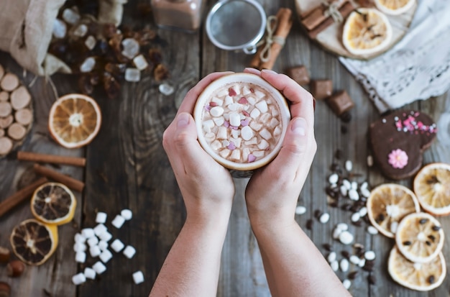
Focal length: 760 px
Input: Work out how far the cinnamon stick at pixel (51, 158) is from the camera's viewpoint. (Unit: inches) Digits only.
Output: 34.6
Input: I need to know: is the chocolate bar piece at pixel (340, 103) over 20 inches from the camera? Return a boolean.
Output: true
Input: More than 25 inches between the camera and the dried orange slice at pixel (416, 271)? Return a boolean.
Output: true
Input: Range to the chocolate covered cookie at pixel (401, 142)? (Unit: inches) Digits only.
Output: 34.2
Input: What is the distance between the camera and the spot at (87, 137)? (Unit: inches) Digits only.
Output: 34.7
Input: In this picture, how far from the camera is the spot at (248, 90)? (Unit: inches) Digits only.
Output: 27.8
